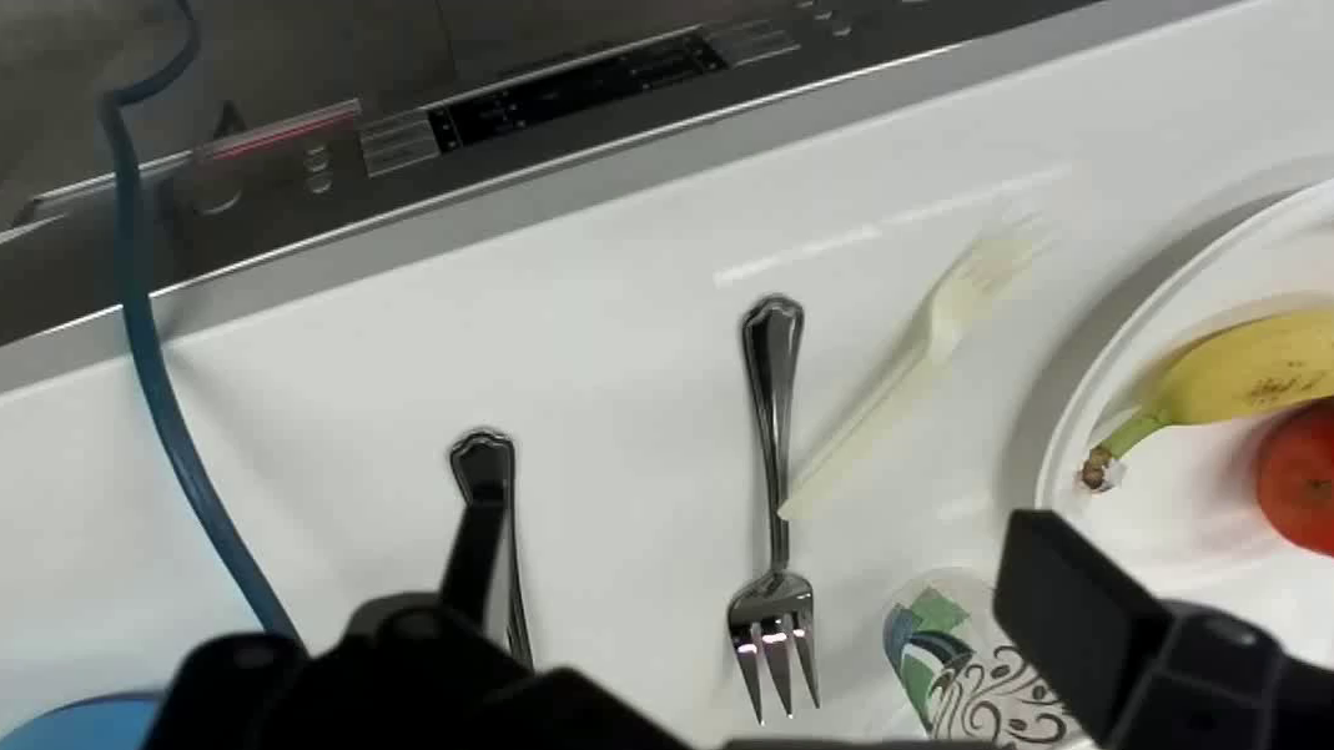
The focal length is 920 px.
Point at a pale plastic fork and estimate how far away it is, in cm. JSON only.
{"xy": [963, 297], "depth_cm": 35.9}
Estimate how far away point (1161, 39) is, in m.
0.32
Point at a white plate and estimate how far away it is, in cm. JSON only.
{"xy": [1179, 528], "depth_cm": 45.9}
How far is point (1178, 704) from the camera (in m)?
0.09
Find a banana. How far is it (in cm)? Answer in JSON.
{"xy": [1285, 360], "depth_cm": 38.6}
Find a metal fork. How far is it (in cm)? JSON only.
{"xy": [775, 597], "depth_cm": 42.9}
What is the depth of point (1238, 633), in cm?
11.5
